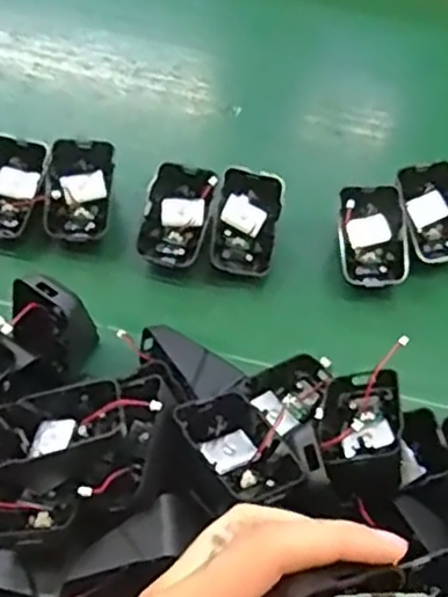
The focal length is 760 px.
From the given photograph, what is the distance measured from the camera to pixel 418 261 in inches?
20.23

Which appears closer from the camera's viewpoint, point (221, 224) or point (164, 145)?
point (221, 224)

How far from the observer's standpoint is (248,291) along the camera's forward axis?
1.696 feet

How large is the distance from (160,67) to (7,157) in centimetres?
16.1

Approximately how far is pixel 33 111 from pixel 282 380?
303 millimetres

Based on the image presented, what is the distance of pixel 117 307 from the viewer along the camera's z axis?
531mm

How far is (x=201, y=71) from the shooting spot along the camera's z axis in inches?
24.66

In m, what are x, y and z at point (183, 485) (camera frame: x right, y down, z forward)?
(-0.020, 0.095, 0.381)

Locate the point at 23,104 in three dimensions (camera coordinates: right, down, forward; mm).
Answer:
(-153, -148, 604)

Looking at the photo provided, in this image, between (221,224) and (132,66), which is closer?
(221,224)

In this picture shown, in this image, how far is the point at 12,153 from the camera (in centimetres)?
53.5

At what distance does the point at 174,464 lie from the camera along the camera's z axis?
384mm

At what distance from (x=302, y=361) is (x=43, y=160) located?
22.8 cm

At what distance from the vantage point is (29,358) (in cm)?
42.7

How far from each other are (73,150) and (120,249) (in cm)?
7.4

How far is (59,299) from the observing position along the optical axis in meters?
0.433

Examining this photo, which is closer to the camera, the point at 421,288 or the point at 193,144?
the point at 421,288

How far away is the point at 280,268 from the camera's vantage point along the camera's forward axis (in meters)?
0.524

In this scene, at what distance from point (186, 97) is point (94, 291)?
0.180 m

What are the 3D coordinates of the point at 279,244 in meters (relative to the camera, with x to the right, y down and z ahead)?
(0.039, -0.038, 0.532)

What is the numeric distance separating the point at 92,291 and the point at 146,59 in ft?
0.710

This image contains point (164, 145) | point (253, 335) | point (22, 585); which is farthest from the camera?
point (164, 145)

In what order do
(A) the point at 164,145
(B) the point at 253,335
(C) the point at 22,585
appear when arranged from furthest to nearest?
(A) the point at 164,145 > (B) the point at 253,335 > (C) the point at 22,585
